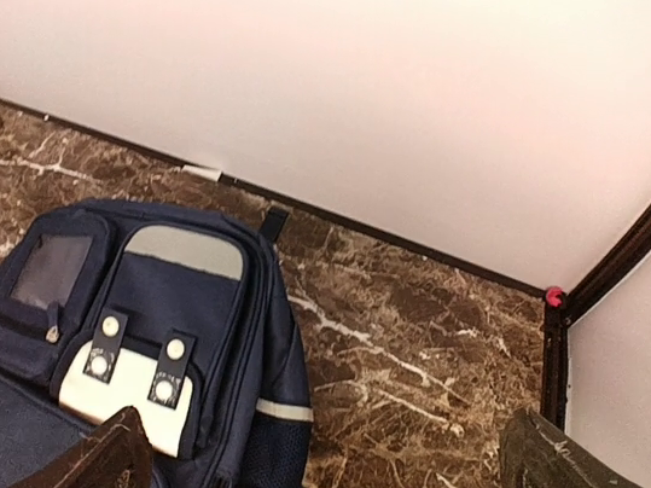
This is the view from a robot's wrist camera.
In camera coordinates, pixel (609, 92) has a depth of 0.340 m.
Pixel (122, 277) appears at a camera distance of 0.324 m.
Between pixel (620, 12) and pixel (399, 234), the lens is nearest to pixel (620, 12).
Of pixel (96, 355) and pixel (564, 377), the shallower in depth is pixel (96, 355).
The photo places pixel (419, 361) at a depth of 0.444 m.
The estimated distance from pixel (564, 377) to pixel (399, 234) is 0.313 m.
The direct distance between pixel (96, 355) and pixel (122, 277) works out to 0.072 m.
